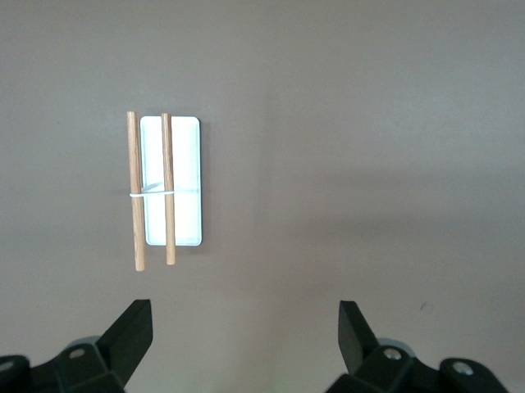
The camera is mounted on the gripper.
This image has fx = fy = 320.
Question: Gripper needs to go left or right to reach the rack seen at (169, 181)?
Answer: Left

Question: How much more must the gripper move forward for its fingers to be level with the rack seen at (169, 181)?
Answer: 0.336 m

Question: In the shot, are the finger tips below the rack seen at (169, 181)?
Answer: Yes

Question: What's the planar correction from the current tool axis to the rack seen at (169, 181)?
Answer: Left: 0.139 m and up: 0.062 m

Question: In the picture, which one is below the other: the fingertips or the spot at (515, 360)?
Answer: The spot at (515, 360)

